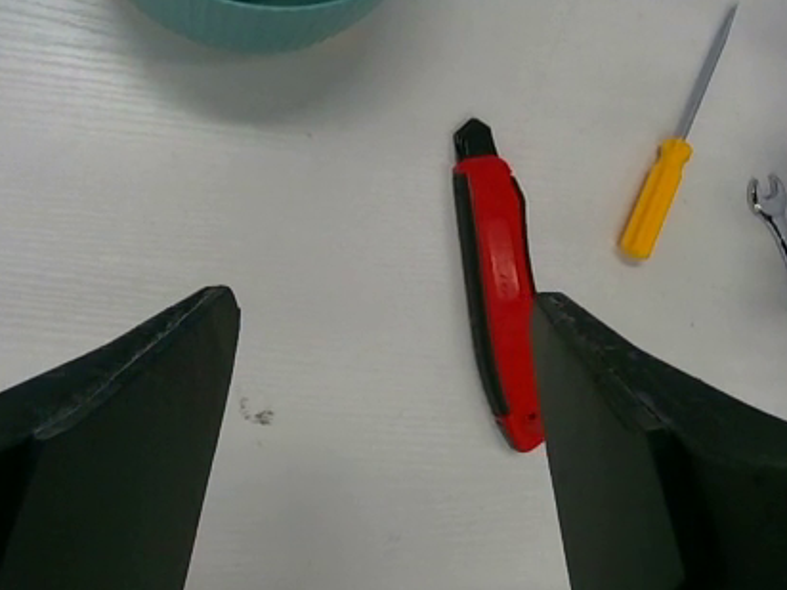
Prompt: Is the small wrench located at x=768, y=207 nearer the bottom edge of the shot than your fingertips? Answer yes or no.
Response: No.

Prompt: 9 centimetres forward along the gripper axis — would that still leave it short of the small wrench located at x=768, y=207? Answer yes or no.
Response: Yes

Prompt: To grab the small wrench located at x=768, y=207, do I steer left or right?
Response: The answer is right.

